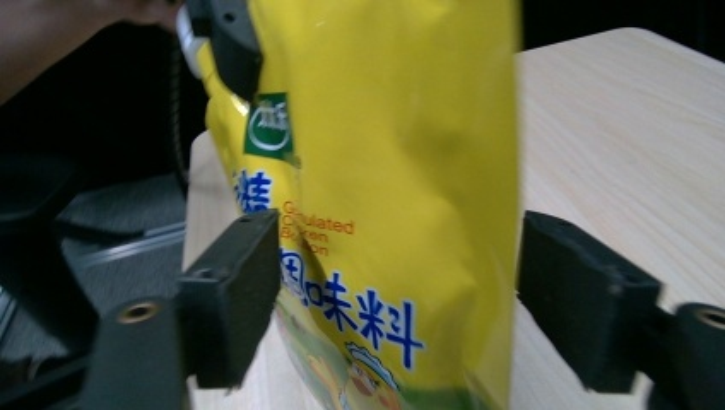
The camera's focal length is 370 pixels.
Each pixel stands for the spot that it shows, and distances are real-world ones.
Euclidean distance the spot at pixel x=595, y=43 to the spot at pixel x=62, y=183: 24.2 inches
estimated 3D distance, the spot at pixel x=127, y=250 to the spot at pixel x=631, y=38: 52.7 inches
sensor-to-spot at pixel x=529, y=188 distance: 12.5 inches
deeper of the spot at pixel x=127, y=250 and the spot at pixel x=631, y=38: The spot at pixel x=127, y=250
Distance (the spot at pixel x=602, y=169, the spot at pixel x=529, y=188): 2.7 inches
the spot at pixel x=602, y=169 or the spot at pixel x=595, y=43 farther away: The spot at pixel x=595, y=43
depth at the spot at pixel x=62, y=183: 13.1 inches
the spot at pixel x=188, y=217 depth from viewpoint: 13.5 inches
